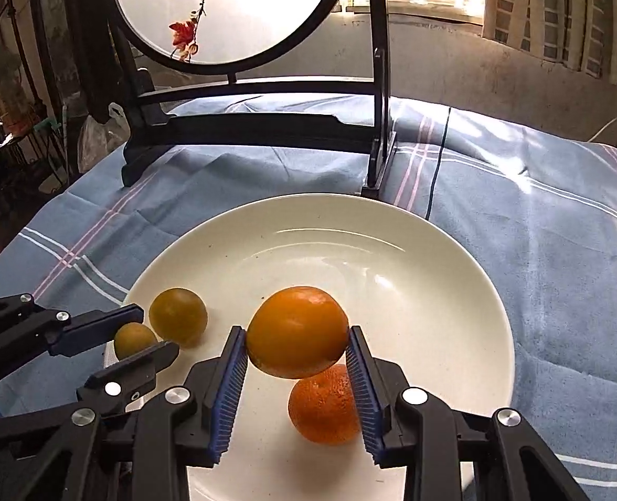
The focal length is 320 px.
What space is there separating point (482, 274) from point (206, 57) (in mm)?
352

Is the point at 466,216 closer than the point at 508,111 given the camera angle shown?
Yes

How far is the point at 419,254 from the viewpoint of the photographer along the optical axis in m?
0.230

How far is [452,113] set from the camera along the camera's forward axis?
17.42 inches

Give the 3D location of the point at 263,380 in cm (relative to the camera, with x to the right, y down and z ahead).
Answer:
(-2.7, 8.1, 18.8)

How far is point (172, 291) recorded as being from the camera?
0.200m

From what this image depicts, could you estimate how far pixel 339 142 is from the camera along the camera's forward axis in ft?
1.094

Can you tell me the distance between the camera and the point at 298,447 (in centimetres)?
15.5

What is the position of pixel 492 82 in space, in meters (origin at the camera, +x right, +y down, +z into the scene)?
(0.544, -0.492, 0.741)

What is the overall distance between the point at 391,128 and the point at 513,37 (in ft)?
1.811

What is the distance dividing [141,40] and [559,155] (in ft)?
1.931

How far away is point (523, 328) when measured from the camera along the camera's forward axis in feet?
0.642

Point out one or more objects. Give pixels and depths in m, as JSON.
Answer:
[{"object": "rough-skinned mandarin", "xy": [323, 409], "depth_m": 0.141}, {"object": "white plate", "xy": [401, 226], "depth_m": 0.243}, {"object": "small yellow-green citrus", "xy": [133, 339], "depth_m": 0.153}, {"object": "striped cloth", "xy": [557, 264], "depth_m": 0.229}]

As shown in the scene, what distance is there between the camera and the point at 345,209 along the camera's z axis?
262 millimetres

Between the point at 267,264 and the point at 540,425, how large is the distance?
0.769 ft

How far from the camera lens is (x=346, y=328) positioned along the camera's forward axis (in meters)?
0.115

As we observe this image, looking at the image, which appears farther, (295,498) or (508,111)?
(508,111)

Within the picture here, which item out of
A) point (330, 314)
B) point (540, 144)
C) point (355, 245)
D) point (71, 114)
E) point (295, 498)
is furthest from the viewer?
point (71, 114)
